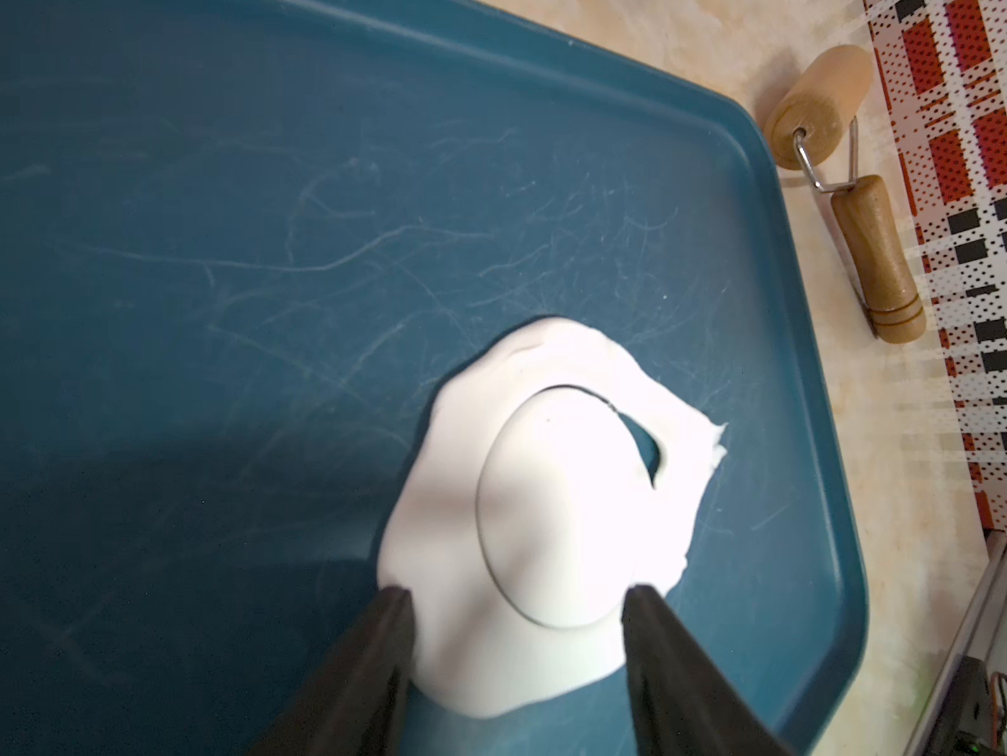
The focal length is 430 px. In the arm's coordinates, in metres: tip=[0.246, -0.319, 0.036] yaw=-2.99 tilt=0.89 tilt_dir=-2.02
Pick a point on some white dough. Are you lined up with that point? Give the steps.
White dough: pixel (531, 495)
Spot straight below the gripper: (486, 599)
Error right in the picture ~ 0.014 m
Error up in the picture ~ 0.022 m
Picture right, in the arm's axes = (cos(yaw), sin(yaw)) = (cos(-2.99), sin(-2.99)) = (-0.989, -0.151)
Picture up, in the arm's axes = (-sin(yaw), cos(yaw)) = (0.151, -0.989)
Move = error right * picture right + error up * picture up = 0.014 * (-0.989, -0.151) + 0.022 * (0.151, -0.989) = (-0.011, -0.024) m
Goal = tip + move = (0.246, -0.319) + (-0.011, -0.024) = (0.235, -0.343) m
Length of the move = sqrt((-0.011)**2 + (-0.024)**2) = 0.026 m
Lined up (within 0.02 m)? 0.026 >= 0.02, so no
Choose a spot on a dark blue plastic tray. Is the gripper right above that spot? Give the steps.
Dark blue plastic tray: pixel (239, 209)
Spot straight below the gripper: (486, 599)
Error right in the picture ~ -0.061 m
Error up in the picture ~ 0.079 m
Picture right, in the arm's axes = (cos(yaw), sin(yaw)) = (cos(-2.99), sin(-2.99)) = (-0.989, -0.151)
Picture up, in the arm's axes = (-sin(yaw), cos(yaw)) = (0.151, -0.989)
Move = error right * picture right + error up * picture up = -0.061 * (-0.989, -0.151) + 0.079 * (0.151, -0.989) = (0.072, -0.069) m
Goal = tip + move = (0.246, -0.319) + (0.072, -0.069) = (0.318, -0.388) m
Length of the move = sqrt(0.072**2 + (-0.069)**2) = 0.100 m
Lined up (within 0.02 m)? 0.100 >= 0.02, so no
